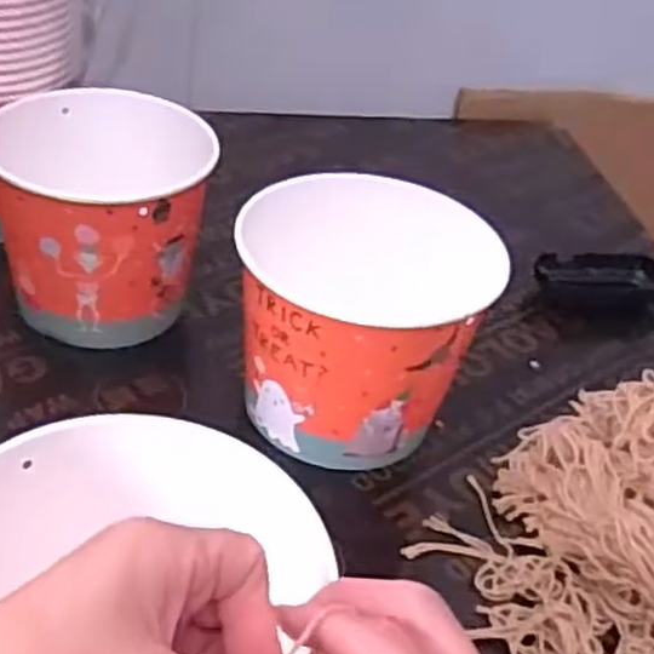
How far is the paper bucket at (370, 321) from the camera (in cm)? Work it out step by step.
Opposite edges: (370, 174), (370, 470)
Physical size ≈ 19.3 cm
Size in pixels = 470 - 174 = 296 px
Focal length ≈ 890 px
Distance = focal length × physical size / size in pixels = 890 × 19.3 / 296 = 58.0 cm
